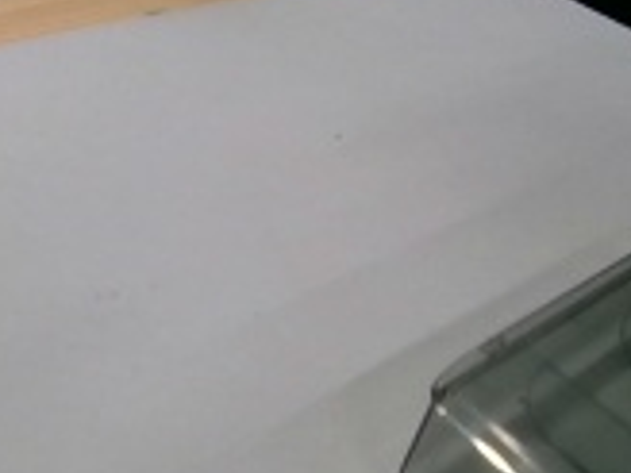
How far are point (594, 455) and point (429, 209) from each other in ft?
0.421

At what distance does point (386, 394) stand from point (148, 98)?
0.190 m

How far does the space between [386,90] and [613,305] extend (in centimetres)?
19.4

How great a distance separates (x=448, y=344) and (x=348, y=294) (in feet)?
0.130

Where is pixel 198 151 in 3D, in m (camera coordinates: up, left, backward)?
(0.037, 0.052, -0.365)

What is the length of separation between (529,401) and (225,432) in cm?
10.2

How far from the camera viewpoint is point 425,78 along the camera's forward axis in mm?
465

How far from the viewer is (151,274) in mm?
297

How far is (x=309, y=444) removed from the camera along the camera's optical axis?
25.5 cm

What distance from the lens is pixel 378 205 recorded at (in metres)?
0.364

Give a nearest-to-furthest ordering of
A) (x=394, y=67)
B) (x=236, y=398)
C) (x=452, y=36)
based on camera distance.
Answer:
1. (x=236, y=398)
2. (x=394, y=67)
3. (x=452, y=36)

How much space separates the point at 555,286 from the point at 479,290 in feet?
0.112

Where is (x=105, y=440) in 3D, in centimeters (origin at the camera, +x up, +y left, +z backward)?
(-6.0, 6.2, -23.8)

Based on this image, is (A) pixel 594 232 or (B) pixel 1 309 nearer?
(B) pixel 1 309

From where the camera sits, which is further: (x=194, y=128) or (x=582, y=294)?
(x=194, y=128)

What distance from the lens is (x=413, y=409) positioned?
0.277 meters

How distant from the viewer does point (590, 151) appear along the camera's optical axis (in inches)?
17.31

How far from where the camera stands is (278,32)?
1.554ft

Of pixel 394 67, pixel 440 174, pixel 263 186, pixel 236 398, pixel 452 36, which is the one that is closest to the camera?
pixel 236 398

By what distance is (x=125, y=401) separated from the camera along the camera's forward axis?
25.0 centimetres

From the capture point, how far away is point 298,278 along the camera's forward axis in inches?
12.40

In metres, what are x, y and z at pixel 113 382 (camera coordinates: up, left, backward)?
(-0.046, 0.063, -0.255)

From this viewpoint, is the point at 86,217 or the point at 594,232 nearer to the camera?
the point at 86,217
